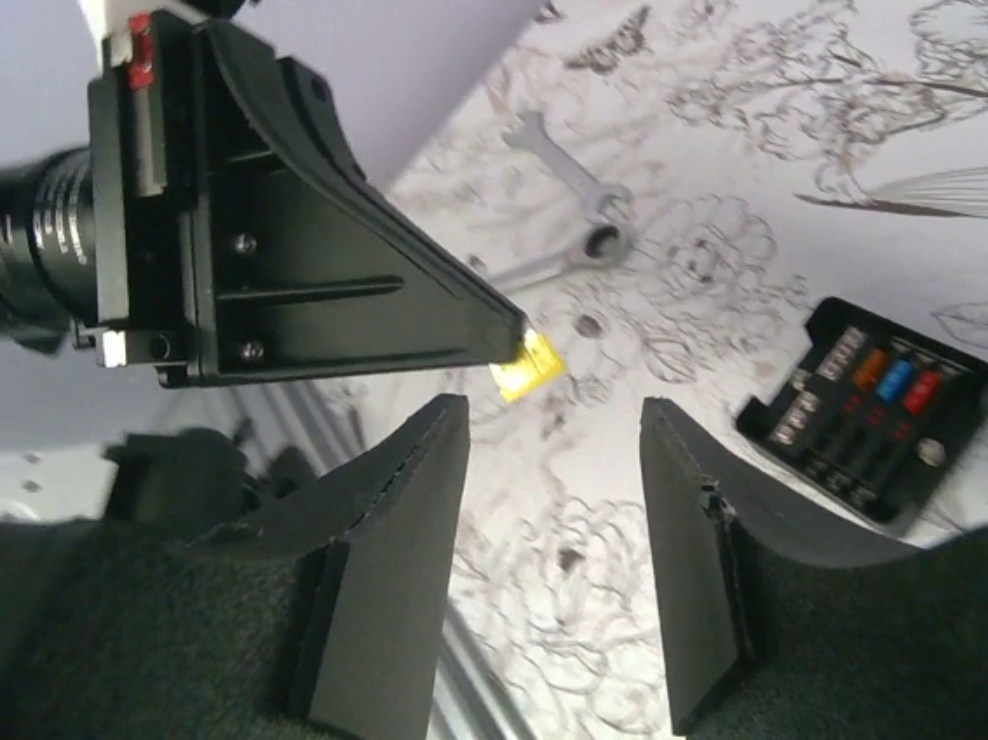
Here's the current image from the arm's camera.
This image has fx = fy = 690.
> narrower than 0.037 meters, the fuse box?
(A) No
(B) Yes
(A)
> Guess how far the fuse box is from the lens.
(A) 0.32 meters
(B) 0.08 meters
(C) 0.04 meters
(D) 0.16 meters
(A)
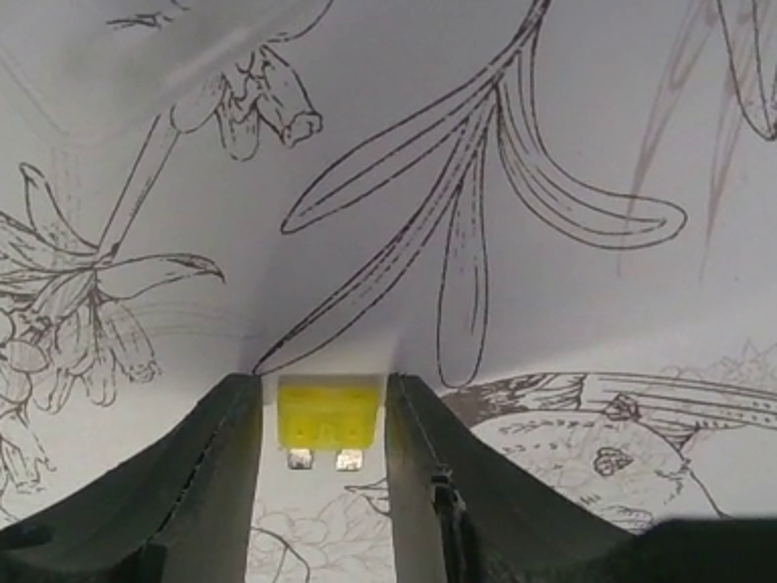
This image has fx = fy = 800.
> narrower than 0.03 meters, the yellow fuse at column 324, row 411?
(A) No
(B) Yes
(B)
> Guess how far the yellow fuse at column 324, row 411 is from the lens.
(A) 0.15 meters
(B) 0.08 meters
(A)
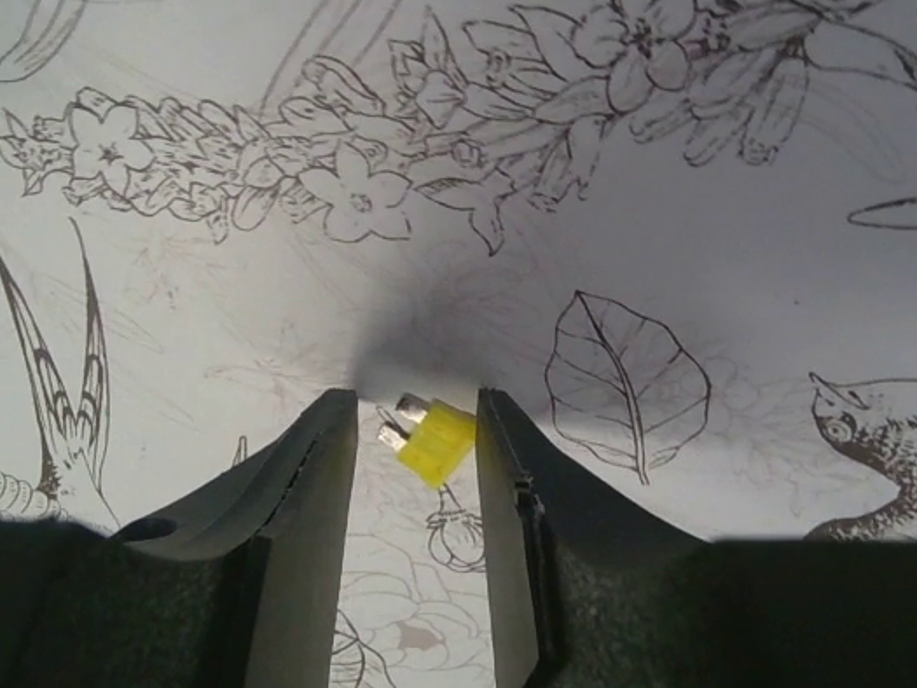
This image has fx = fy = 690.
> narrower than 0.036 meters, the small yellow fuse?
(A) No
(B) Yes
(B)
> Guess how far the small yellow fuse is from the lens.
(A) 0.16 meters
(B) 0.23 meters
(A)
